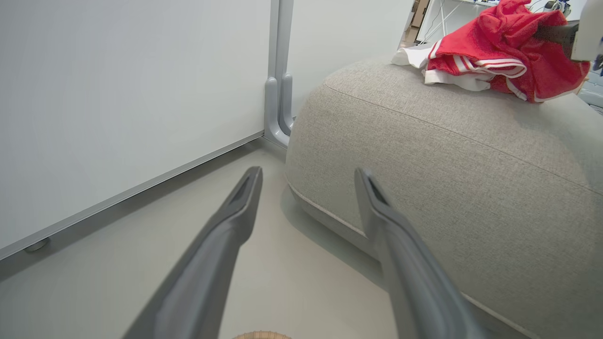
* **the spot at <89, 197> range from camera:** 39.1 cm
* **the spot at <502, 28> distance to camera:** 29.4 cm
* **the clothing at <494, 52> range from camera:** 30.5 cm
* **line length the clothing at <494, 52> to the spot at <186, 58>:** 49.7 cm
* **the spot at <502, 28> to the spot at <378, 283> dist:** 46.1 cm
